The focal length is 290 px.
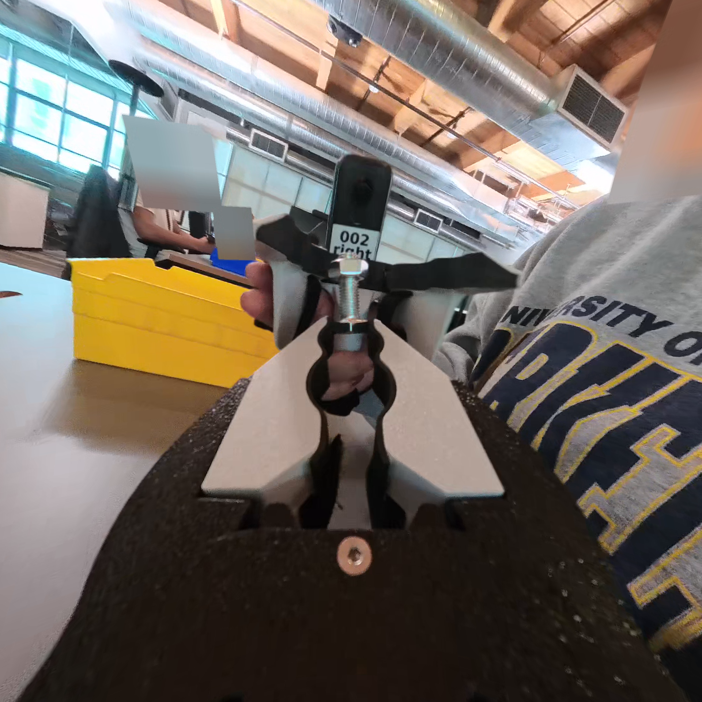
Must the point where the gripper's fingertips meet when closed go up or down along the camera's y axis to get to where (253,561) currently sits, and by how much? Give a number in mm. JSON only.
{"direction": "down", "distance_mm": 50}

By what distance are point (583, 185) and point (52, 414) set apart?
569.8 cm

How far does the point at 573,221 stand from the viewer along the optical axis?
11.93 inches

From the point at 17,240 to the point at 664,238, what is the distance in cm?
485.3

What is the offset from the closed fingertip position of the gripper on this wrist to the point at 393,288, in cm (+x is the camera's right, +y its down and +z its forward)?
(2.6, -2.4, 3.2)

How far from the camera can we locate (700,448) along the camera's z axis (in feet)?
0.487

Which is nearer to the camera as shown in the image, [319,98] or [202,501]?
[202,501]

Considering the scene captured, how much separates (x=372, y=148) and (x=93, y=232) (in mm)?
4001

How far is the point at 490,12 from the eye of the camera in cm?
254.1

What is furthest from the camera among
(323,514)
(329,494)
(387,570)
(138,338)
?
(138,338)

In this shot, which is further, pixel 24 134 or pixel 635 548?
pixel 24 134

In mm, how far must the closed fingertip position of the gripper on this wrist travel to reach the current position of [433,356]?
47

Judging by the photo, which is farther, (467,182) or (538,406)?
(467,182)

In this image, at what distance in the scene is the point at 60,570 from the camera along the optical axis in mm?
138

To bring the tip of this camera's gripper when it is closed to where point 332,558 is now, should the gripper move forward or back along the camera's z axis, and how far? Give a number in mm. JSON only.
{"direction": "back", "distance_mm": 102}

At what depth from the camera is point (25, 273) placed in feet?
1.685

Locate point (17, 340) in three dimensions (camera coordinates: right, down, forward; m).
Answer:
(-0.351, -0.011, 0.310)

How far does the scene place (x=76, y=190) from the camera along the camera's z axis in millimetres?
3836

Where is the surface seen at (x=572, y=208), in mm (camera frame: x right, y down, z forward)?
(3459, -2216, 4595)

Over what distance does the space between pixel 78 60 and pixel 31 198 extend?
2.027 metres

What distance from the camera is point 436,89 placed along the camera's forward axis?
3.366 meters

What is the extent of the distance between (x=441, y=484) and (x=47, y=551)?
0.647ft

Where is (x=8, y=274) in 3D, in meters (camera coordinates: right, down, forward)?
(-0.567, -0.127, 0.487)

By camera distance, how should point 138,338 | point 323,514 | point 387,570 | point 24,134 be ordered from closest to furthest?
point 387,570 < point 323,514 < point 138,338 < point 24,134

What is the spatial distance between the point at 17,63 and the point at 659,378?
21.966 ft

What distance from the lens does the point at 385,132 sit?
4197 mm

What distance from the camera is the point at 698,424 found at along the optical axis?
15.4cm
